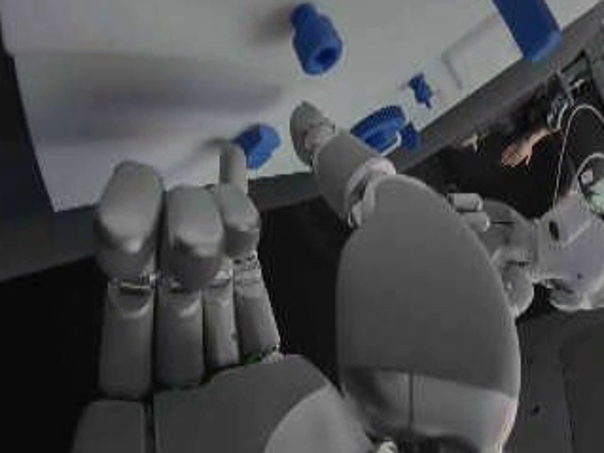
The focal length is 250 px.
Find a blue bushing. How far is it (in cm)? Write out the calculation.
Location: (317, 42)
Endpoints: (298, 6), (328, 67)
Span in pixels = sqrt((328 - 298)^2 + (67 - 6)^2) = 68 px
Physical span ≈ 1.7 cm
Depth = focal length * physical span / span in pixels = 250 * 1.7 / 68 = 6.2 cm
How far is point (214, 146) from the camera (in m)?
0.147
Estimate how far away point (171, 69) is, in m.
0.079
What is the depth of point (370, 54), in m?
0.114
